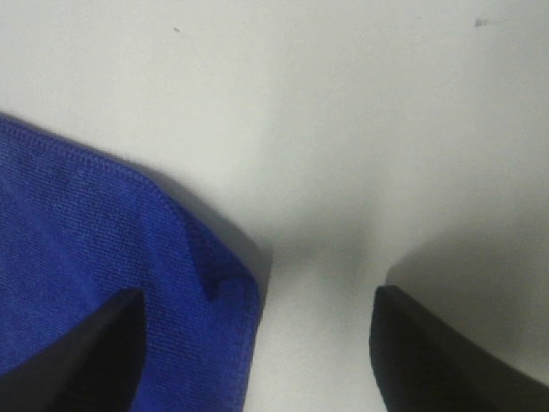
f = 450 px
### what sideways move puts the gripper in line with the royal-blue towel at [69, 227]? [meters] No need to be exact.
About 0.06m to the left, I think.

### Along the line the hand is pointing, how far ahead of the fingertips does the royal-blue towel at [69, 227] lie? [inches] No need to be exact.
2in ahead.

